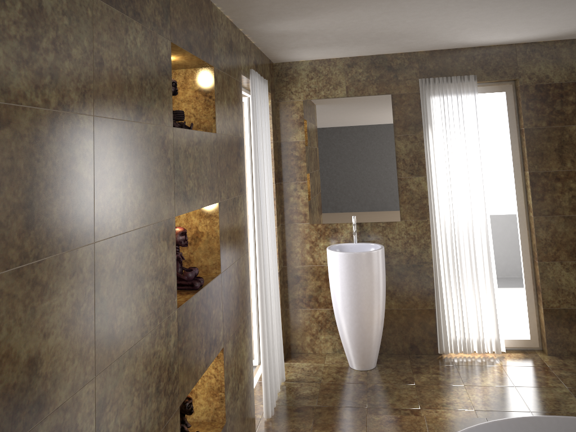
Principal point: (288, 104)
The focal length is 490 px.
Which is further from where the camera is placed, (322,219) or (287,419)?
(322,219)

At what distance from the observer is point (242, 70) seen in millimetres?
3222

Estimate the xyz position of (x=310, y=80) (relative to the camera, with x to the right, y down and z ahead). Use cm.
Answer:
(20, -21, 433)

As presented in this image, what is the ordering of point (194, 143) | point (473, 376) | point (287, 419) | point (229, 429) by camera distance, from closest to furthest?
point (194, 143) < point (229, 429) < point (287, 419) < point (473, 376)

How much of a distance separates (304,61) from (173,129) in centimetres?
249

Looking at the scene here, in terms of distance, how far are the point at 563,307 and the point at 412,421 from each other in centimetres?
183

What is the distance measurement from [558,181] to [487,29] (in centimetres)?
142

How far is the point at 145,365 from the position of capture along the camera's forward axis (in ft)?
5.29

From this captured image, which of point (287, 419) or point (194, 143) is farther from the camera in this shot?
point (287, 419)

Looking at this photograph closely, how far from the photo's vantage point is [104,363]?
1.37 meters

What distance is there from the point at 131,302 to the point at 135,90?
27.2 inches

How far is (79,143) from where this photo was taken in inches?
52.0

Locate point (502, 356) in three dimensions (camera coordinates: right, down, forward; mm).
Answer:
(1691, 1992, 3840)

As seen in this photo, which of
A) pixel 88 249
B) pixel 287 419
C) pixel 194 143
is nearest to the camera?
pixel 88 249

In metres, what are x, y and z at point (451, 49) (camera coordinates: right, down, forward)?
(1.40, -0.47, 4.16)

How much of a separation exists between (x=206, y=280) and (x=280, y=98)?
2236 mm

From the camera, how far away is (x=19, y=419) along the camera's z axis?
3.41ft

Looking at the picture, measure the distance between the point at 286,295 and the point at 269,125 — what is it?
1533 millimetres

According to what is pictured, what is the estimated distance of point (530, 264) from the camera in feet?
13.1

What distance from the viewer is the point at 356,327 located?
3.66m

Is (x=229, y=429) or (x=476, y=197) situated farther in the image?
(x=476, y=197)

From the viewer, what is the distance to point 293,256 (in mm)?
4194

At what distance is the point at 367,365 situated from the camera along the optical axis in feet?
12.1
